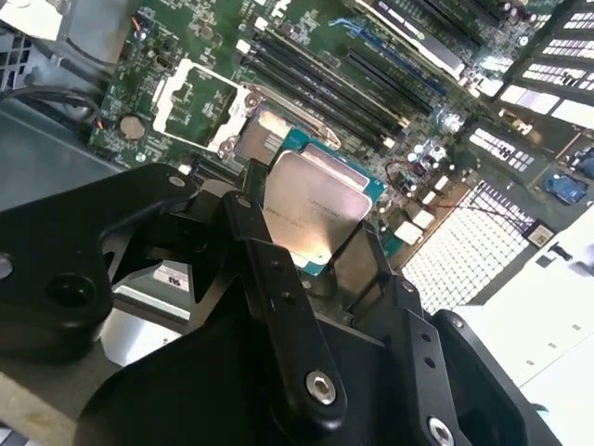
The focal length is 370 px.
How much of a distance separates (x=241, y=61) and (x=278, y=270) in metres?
0.258

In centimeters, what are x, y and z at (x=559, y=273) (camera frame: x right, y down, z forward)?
(32.4, 6.3, 44.8)

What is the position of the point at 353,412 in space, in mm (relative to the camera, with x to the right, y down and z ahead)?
(11, 35, 68)

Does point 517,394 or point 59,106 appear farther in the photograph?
point 59,106

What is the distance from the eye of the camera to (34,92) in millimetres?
316

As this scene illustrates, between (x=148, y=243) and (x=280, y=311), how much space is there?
42 mm

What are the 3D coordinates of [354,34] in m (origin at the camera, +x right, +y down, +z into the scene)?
(0.046, -0.150, 0.292)

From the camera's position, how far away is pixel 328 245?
0.150 metres

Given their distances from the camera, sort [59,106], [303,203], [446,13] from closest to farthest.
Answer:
[303,203] → [446,13] → [59,106]

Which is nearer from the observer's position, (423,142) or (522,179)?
(522,179)

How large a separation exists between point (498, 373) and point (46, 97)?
382 millimetres

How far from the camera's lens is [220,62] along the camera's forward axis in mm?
299

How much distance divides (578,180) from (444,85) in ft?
0.439

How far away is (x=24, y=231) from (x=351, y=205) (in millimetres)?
103

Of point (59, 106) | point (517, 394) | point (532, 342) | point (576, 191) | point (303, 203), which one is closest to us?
point (517, 394)

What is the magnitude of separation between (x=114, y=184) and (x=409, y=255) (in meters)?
0.308

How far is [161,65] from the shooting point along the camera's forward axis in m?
0.289

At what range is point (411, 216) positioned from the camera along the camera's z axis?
13.70 inches

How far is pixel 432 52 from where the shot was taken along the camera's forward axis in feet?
0.776

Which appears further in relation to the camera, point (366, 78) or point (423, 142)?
point (423, 142)

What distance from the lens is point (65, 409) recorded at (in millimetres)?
53

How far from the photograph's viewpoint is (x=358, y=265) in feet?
0.455

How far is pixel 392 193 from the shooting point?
0.359m
